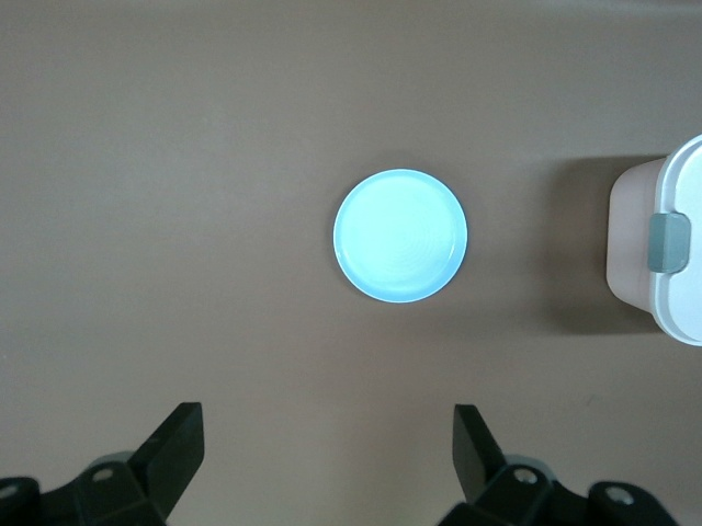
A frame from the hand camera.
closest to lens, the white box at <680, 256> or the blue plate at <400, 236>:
the white box
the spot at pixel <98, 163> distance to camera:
592 millimetres
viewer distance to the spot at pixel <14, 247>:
605 millimetres
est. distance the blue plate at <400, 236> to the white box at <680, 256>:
325 millimetres
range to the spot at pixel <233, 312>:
621 millimetres
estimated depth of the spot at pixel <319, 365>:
632 millimetres
